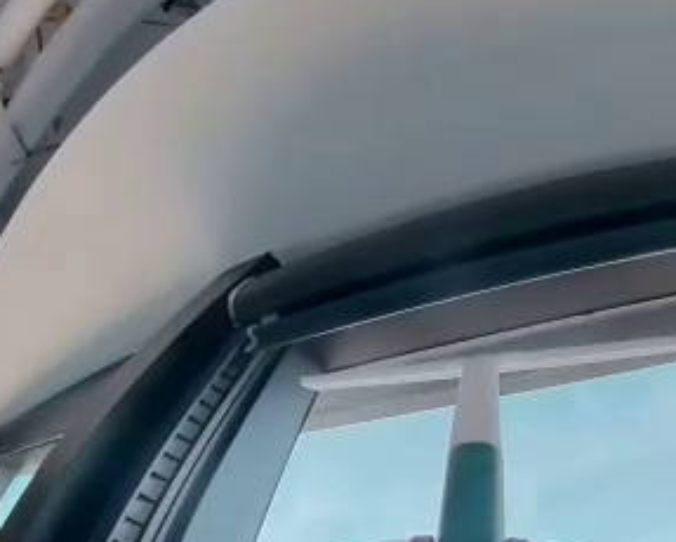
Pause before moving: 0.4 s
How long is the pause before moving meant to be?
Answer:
The pause before moving is 0.4 s.
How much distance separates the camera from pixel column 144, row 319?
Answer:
about 53.5 centimeters
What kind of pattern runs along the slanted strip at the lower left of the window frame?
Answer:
A row of evenly spaced notches
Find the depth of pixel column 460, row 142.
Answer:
about 30.7 centimeters
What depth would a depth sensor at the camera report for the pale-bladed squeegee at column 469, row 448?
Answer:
about 10.3 centimeters
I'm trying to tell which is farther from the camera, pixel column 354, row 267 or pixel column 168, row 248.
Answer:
pixel column 168, row 248
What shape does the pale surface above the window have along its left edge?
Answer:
It sweeps around in a smooth, rounded curve.
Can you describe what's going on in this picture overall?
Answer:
The view looks up at a large window with dark framing beneath a smooth, pale overhang. A T-shaped tool with a white bar and a two-tone handle is in front of the glass, with light blue beyond it. Some thick pale tubes show in the upper left corner.
